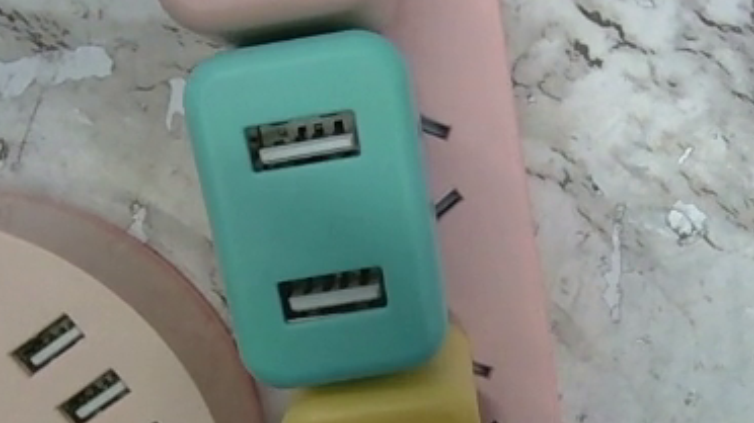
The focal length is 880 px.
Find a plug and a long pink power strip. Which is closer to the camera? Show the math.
Plug: pixel (300, 112), depth ~ 9.7 cm
Long pink power strip: pixel (444, 31), depth ~ 13.8 cm
Compare the depths: 9.7 < 13.8
Closer: plug
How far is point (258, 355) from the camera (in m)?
0.106
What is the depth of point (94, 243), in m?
0.158
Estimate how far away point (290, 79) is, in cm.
9.6
